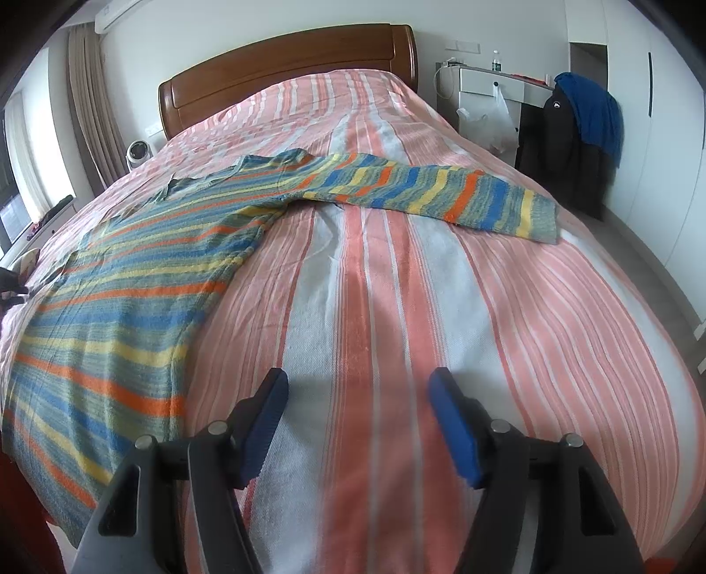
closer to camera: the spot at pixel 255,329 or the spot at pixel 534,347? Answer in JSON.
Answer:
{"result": "spot at pixel 534,347"}
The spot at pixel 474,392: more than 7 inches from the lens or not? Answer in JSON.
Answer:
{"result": false}
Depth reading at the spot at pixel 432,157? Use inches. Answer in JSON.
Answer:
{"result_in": 12.3}
